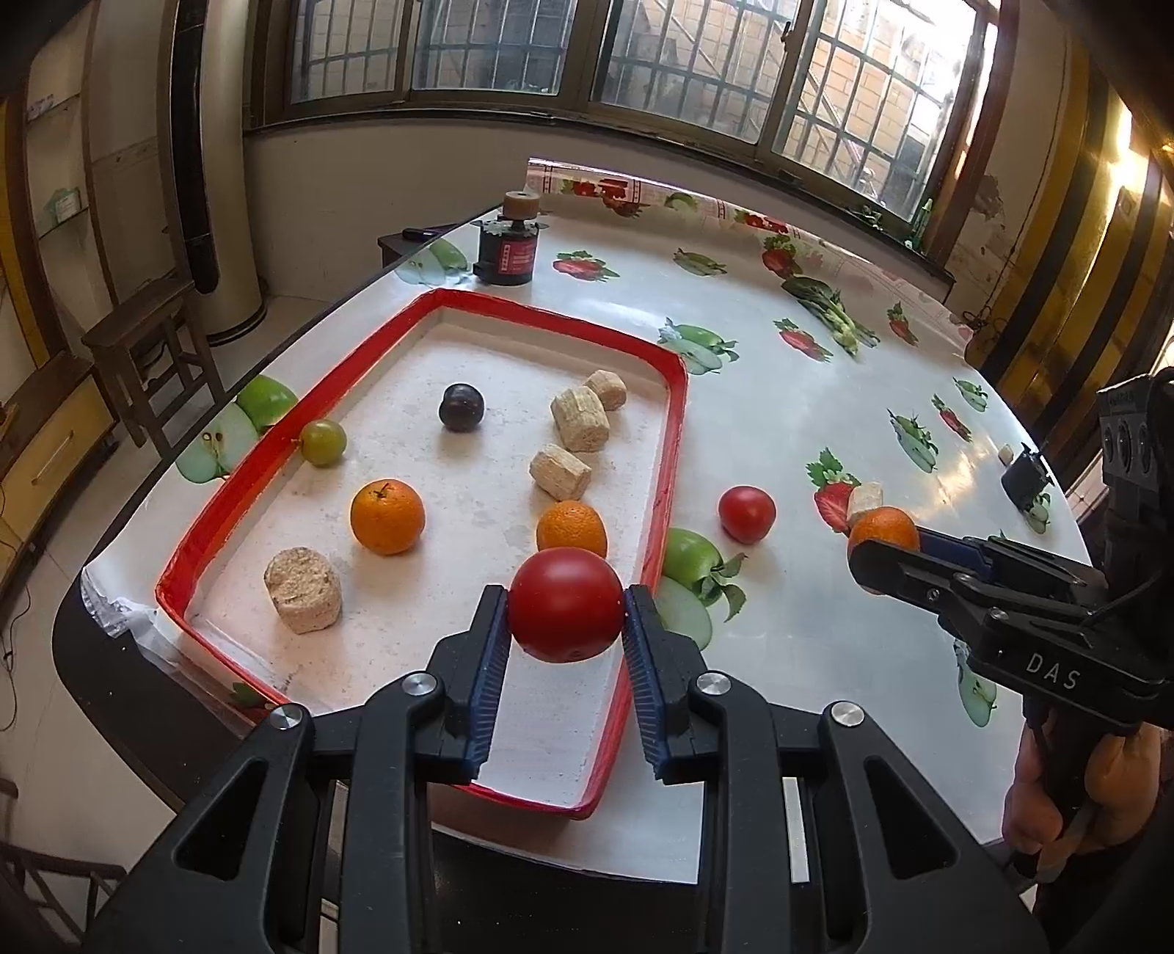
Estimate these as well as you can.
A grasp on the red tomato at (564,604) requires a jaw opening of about 0.029 m.
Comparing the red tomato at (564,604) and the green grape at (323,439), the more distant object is the green grape.
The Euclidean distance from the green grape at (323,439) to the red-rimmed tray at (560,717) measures 0.184 m.
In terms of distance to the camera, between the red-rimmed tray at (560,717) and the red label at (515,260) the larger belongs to the red label.
